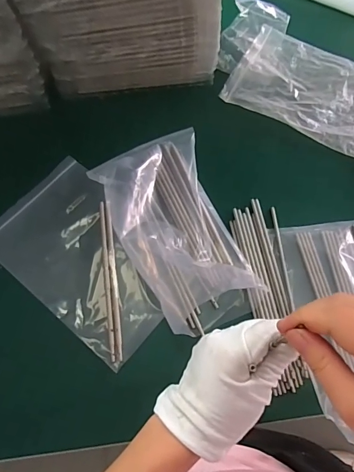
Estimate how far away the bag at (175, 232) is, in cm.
56.9
